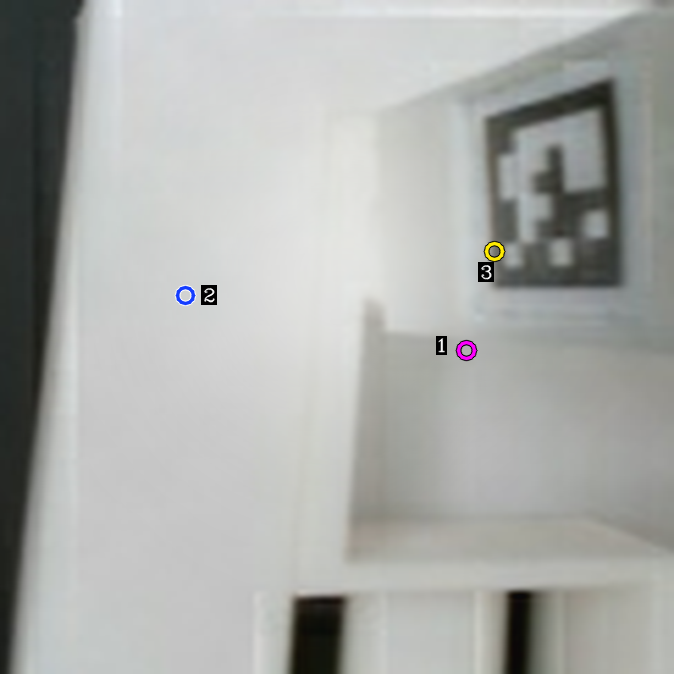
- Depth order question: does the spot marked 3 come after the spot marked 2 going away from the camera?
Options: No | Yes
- No
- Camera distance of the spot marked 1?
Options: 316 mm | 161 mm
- 161 mm
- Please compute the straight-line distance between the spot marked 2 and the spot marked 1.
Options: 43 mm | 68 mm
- 43 mm
